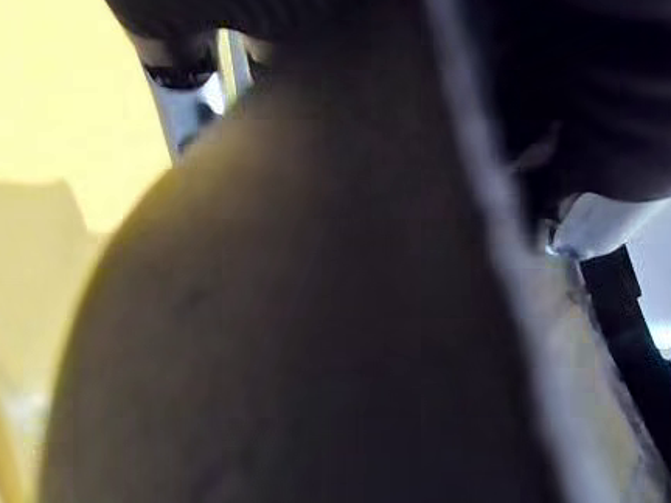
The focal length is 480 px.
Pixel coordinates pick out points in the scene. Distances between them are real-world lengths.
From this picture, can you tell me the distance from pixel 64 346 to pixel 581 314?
3.08 inches

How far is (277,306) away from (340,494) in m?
0.02

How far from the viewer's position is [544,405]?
1.88 inches

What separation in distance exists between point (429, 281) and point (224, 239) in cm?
2.6

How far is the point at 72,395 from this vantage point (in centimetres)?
6.5

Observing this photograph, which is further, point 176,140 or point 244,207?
point 176,140

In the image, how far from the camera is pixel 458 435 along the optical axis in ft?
0.15

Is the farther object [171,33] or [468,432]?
[171,33]

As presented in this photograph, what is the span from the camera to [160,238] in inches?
2.65

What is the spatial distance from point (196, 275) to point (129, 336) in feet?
0.04

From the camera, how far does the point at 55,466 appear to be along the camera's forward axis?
2.54 inches

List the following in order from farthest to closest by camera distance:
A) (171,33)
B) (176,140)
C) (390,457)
(176,140) > (171,33) > (390,457)

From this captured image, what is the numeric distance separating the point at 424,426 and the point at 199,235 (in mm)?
38

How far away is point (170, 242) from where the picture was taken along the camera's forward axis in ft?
0.22

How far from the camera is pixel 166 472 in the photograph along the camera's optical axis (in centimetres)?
5.3

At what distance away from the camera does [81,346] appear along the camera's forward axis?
0.220ft

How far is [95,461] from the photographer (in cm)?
5.9

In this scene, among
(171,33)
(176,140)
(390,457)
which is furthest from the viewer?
(176,140)

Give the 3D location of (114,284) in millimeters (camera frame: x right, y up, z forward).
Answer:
(-31, -5, 68)

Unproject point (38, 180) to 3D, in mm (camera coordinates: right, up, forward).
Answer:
(-100, 23, 167)

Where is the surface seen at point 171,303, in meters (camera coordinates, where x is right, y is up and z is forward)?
(-0.021, -0.007, 0.061)

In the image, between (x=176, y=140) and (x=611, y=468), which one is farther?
(x=176, y=140)
